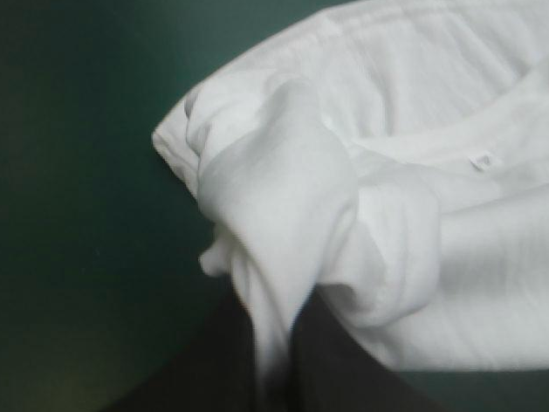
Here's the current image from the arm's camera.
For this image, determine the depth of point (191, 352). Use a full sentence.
The estimated depth of point (191, 352) from the camera is 7.7cm.

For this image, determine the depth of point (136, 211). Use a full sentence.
The estimated depth of point (136, 211) from the camera is 27.7cm.

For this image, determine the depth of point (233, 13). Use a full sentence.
The estimated depth of point (233, 13) from the camera is 30.6cm.

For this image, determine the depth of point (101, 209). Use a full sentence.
The estimated depth of point (101, 209) from the camera is 27.6cm.

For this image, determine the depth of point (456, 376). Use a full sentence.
The estimated depth of point (456, 376) from the camera is 25.5cm.

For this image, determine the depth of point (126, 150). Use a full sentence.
The estimated depth of point (126, 150) from the camera is 28.5cm.

